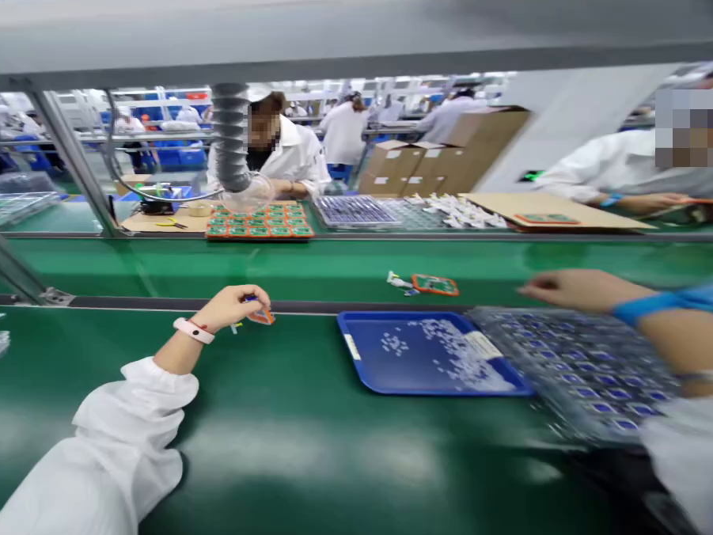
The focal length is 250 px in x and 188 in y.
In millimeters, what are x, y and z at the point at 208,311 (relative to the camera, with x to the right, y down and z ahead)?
(-177, 78, 277)

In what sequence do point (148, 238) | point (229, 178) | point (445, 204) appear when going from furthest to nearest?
1. point (445, 204)
2. point (148, 238)
3. point (229, 178)

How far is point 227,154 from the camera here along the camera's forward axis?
48.5 cm

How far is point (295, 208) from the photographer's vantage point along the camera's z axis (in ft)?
2.920

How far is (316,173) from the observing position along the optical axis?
106.6 cm

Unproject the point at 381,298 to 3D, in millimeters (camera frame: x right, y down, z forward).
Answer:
(101, 199, 1362)

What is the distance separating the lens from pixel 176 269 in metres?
0.759

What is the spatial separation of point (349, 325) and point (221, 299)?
0.254m

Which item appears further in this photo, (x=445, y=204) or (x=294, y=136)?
(x=445, y=204)

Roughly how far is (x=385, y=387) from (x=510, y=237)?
0.895 m

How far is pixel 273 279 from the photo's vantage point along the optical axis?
1005mm

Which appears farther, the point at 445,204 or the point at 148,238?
the point at 445,204

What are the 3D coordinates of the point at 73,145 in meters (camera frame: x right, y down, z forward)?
(-0.575, -0.365, 0.333)

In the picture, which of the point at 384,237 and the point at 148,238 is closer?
the point at 148,238

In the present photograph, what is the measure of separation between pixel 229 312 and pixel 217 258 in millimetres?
614

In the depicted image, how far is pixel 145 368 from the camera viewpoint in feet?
0.703

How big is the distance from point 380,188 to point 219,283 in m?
2.553

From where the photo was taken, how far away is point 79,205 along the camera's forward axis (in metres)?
0.690

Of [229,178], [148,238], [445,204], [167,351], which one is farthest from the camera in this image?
[445,204]

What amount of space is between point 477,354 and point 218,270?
761mm

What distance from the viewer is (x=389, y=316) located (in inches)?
21.32

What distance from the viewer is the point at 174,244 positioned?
0.676 meters

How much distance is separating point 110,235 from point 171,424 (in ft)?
2.337
